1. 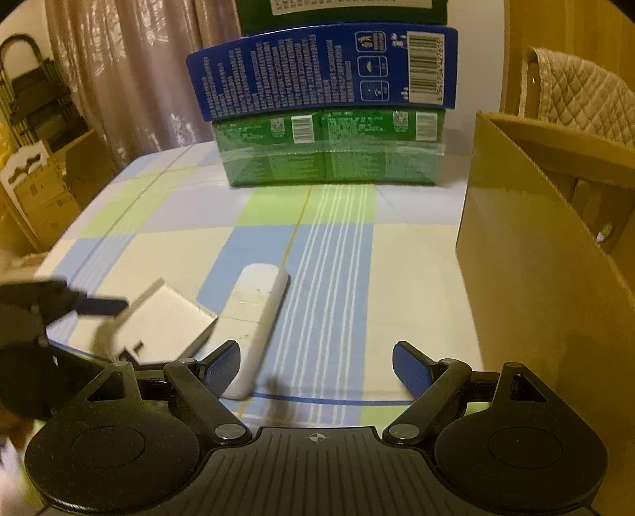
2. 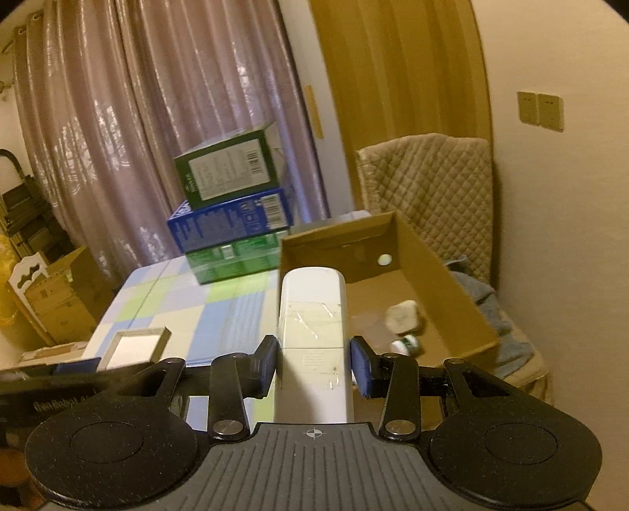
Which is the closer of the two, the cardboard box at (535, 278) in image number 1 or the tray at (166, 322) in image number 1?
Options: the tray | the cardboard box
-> the cardboard box
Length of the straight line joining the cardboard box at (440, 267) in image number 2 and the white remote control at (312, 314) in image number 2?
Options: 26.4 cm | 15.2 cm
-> 26.4 cm
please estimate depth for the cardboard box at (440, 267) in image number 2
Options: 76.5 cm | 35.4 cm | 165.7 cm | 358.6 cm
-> 35.4 cm
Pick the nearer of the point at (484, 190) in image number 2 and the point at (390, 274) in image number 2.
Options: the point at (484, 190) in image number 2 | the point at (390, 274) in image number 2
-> the point at (390, 274) in image number 2
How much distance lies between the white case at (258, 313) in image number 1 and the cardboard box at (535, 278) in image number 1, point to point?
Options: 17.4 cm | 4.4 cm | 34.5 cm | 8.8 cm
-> 17.4 cm
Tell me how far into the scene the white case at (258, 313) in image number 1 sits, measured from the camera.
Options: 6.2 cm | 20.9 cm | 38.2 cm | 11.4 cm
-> 20.9 cm
